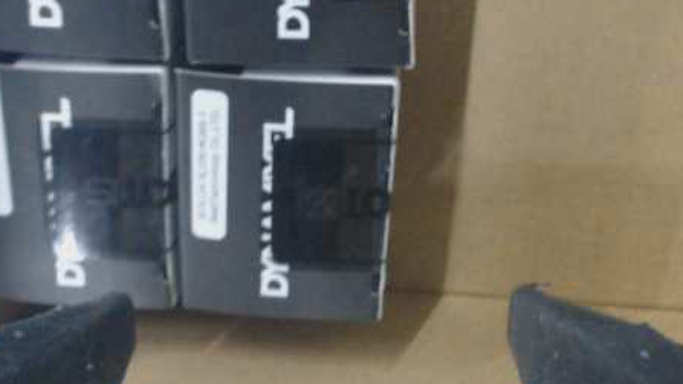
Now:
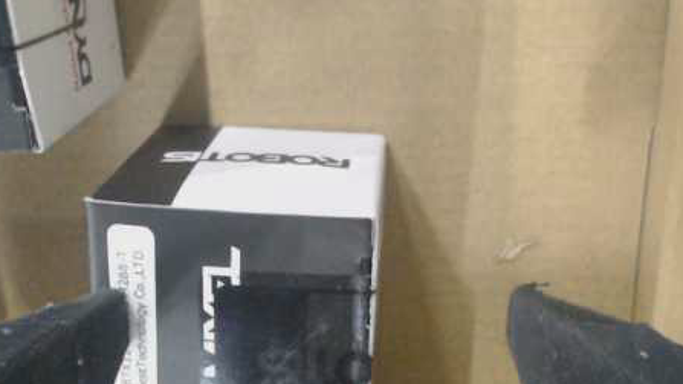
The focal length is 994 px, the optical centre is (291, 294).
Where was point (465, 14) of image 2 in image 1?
out of view
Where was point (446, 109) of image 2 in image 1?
[666, 51]
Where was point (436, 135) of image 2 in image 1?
[654, 71]
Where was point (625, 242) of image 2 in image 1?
out of view
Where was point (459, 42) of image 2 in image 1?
out of view
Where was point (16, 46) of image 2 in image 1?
out of view
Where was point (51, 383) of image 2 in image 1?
on the gripper
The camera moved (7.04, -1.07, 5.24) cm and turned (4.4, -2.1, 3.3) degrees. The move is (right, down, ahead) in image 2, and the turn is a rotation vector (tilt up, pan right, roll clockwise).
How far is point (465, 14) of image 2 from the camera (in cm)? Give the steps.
Match in image 1: out of view, so can't triangulate
Depth by eye ~ 19.4 cm
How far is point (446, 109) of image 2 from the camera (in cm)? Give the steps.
Match in image 1: (666, 51)
Lens distortion: small
Corrected for the turn = (666, 51) rotated by (-4.4, 2.1, -3.3) degrees = (689, 106)
Disparity in x = 689 - 446 = 243 px
Pixels from centre = 689 - 291 = 398 px
Depth = (focal length * move right - pixels from centre * move ahead) / disparity = (994 * 7.04 - 398 * 5.24) / 243 = (6997.76 - 2085.52) / 243 = 4912.24 / 243 = 20.2 cm
